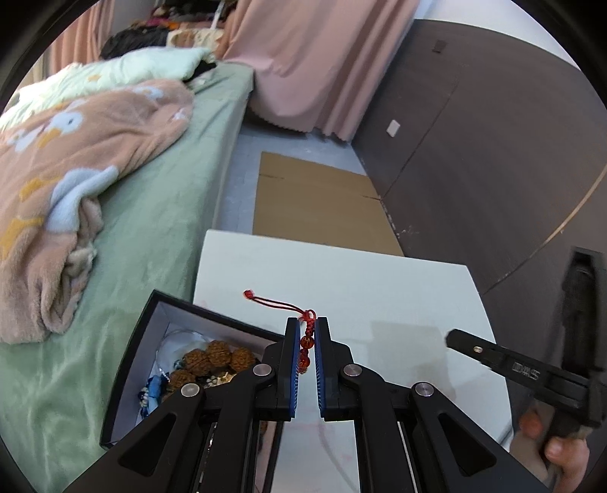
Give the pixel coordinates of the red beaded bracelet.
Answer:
(306, 343)

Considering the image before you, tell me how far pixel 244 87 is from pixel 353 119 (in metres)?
0.93

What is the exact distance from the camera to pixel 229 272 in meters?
0.22

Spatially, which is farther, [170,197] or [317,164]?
[317,164]

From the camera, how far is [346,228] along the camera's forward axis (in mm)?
1005

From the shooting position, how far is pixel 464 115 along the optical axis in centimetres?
63.9

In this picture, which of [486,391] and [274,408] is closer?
[274,408]

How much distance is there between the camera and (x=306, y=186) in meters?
1.10

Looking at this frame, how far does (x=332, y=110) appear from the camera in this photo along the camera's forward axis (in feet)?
4.20

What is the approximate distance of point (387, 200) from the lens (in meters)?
1.17

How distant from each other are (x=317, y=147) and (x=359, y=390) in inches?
61.25

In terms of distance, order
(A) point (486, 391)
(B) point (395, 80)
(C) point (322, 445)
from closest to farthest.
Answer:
(C) point (322, 445) < (A) point (486, 391) < (B) point (395, 80)

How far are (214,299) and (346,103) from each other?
5.052 feet

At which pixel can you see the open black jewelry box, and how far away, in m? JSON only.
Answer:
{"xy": [131, 364], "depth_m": 0.106}

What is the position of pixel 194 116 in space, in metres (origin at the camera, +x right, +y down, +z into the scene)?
(-0.246, -0.328, 0.400)

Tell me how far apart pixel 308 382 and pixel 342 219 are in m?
0.92

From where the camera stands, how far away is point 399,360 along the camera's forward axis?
0.741 ft

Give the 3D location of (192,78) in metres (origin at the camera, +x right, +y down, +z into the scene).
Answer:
(-0.351, -0.580, 0.493)

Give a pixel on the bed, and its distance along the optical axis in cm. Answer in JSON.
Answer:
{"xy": [152, 228], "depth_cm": 22.1}

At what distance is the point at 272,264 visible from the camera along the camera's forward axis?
0.24 metres
